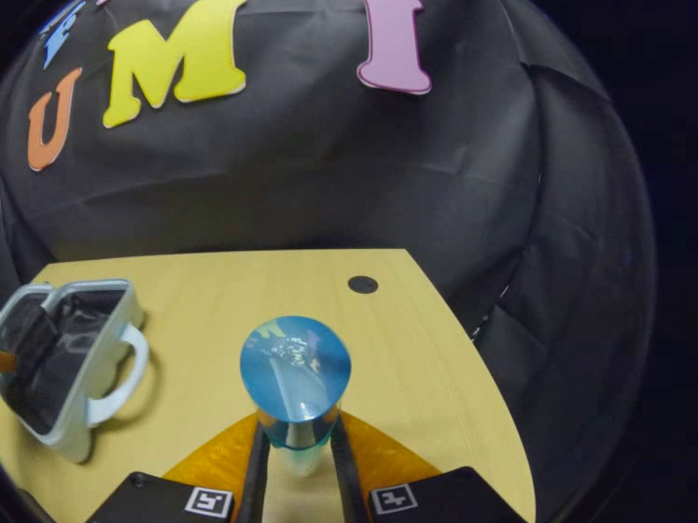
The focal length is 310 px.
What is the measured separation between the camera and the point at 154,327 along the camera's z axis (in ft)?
1.376

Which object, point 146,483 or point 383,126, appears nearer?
point 146,483

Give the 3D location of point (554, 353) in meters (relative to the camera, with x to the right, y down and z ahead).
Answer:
(0.635, 0.273, 0.728)

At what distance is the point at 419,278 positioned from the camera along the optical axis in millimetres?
611

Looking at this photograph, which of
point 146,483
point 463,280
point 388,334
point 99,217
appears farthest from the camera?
point 463,280

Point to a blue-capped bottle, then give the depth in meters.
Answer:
(295, 377), 0.082 meters

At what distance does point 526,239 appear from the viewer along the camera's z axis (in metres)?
0.812

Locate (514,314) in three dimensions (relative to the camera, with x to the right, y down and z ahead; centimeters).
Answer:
(54.0, 16.8, 87.2)

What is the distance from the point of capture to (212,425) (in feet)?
0.914

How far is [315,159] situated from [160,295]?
440 mm

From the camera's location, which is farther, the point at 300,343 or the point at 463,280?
the point at 463,280

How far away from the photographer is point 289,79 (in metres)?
0.509

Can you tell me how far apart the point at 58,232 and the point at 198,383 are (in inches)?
28.96

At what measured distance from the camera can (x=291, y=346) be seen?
8.9cm

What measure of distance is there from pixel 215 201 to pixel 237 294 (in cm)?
26.4

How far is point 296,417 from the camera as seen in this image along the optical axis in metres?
0.074

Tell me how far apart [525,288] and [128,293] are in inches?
39.04

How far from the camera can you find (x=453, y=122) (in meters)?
0.609
